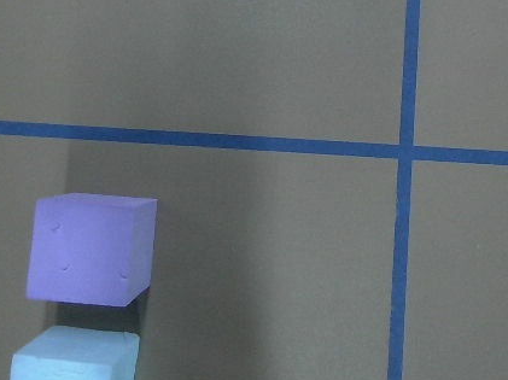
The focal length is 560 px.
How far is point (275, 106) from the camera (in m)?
0.402
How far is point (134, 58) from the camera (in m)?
0.407
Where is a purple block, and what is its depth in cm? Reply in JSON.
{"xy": [92, 240], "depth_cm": 33.8}
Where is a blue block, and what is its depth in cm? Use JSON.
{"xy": [71, 364], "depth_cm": 33.1}
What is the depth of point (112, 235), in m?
0.338
